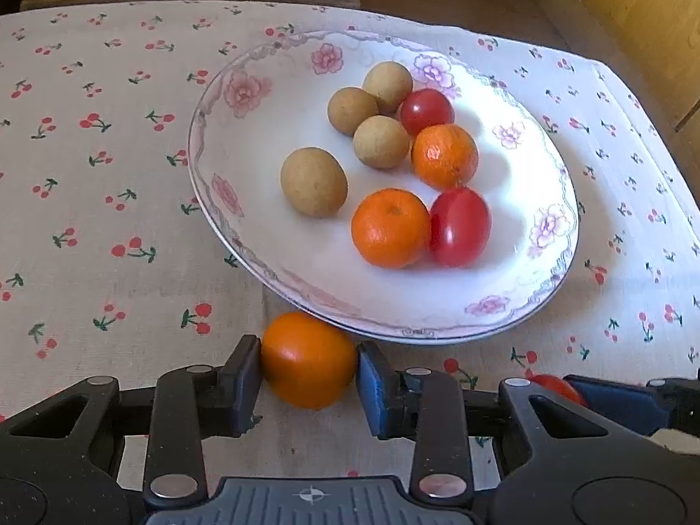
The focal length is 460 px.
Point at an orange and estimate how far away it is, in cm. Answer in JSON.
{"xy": [307, 357], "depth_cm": 13.7}
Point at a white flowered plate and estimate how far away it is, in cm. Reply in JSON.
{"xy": [263, 108], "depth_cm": 22.1}
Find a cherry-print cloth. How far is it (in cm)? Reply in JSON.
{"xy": [19, 239], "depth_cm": 17.5}
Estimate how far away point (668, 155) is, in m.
0.290
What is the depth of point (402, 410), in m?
0.100
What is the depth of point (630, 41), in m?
0.667
